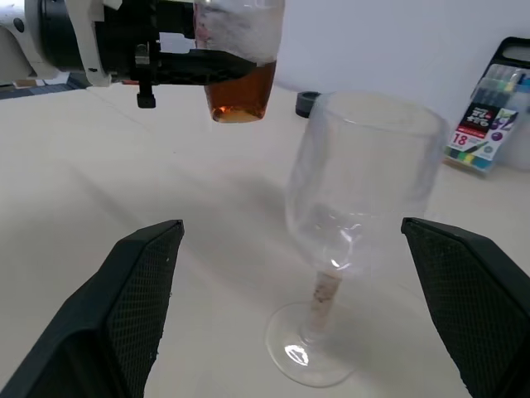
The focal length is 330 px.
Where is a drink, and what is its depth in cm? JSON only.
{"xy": [236, 101], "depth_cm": 26.9}
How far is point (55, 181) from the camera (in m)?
0.37
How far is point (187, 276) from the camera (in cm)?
27.3
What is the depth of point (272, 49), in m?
0.24
